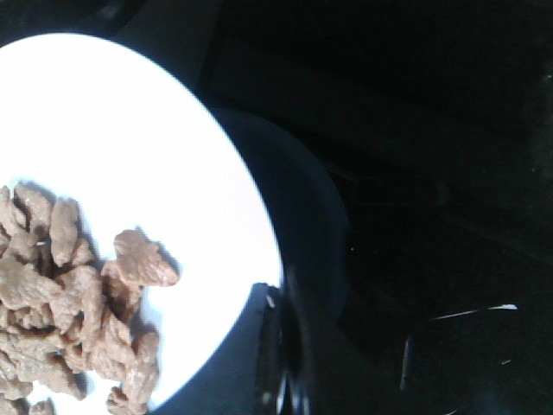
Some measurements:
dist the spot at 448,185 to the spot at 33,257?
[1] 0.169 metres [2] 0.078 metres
[1]
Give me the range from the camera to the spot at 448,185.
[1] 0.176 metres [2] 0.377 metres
[1]
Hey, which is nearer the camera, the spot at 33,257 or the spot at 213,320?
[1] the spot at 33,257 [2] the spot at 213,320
[2]
